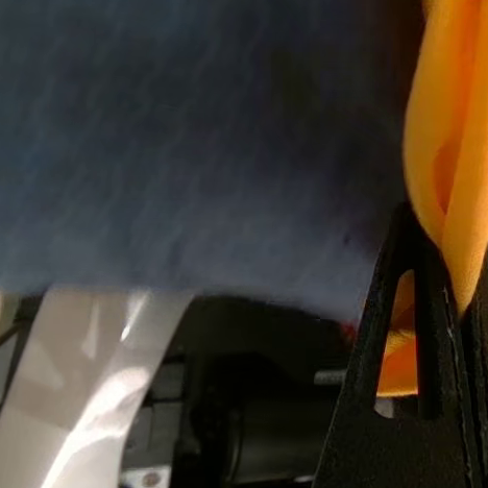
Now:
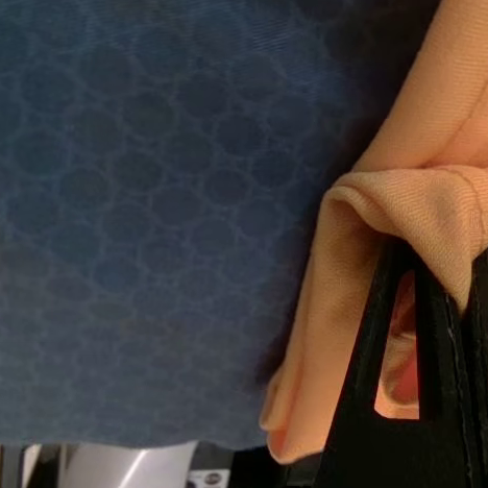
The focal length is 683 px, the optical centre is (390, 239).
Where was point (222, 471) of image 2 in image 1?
[162, 469]
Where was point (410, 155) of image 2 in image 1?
moved
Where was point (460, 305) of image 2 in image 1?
on the gripper
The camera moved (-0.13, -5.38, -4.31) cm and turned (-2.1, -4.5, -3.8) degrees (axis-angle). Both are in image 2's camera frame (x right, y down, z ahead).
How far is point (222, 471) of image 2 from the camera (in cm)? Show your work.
Match in image 1: (162, 469)
Lens distortion: small
Corrected for the turn = (162, 469) rotated by (2.1, 4.5, 3.8) degrees = (209, 423)
Parallax in y = 423 - 471 = -48 px
Pixels from centre = 423 - 239 = 184 px
Depth = (focal length × move down - pixels from centre × move ahead) / parallax = (683 × (-5.38) - 184 × (-4.31)) / (-48) = (-3674.54 - (-793.04)) / (-48) = -2881.5 / (-48) = 60.0 cm
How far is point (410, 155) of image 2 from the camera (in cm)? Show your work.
Match in image 1: it moved, so can't triangulate
Estimated depth ≈ 10.9 cm
